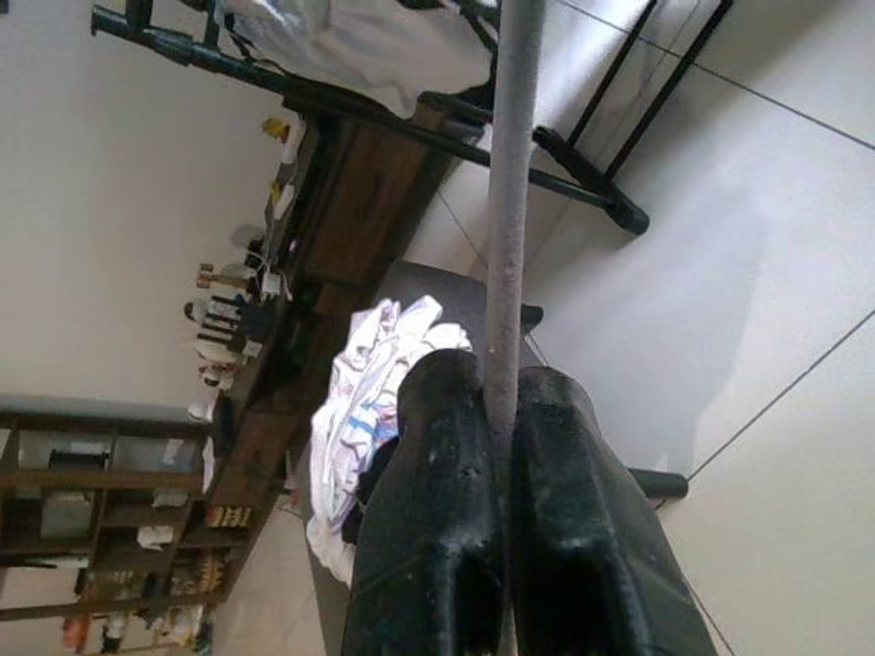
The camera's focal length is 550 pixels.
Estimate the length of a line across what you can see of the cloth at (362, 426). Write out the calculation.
Physical span ≈ 40.6 cm
Endpoints: (307, 534), (429, 297)
Span in pixels = √((429 − 307)² + (534 − 297)²) = 267 px
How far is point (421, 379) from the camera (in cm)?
8.2
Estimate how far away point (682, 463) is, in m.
0.85
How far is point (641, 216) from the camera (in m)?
0.96
